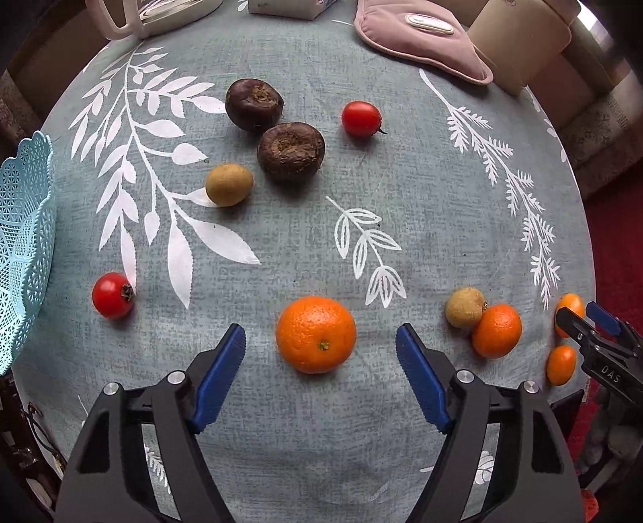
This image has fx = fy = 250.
[request] Estimate the camera's range to the surface at (461,247). Give it in cm.
[reply] 15.7
[request] depth of the surface at (491,303) relative to the surface at (122,253), how much more
Give it in cm.
[reply] 2.5
[request] How far is the surface at (221,182) from me, looking through this camera (cm)?
[reply] 12.4
[request] Give me the depth of the surface at (401,226). Give it in cm.
[reply] 15.4
[request] What depth would a depth sensor at the camera report for the surface at (278,256) (cm)?
[reply] 14.2
[request] please estimate depth for the surface at (310,99)
Give it in cm.
[reply] 16.2
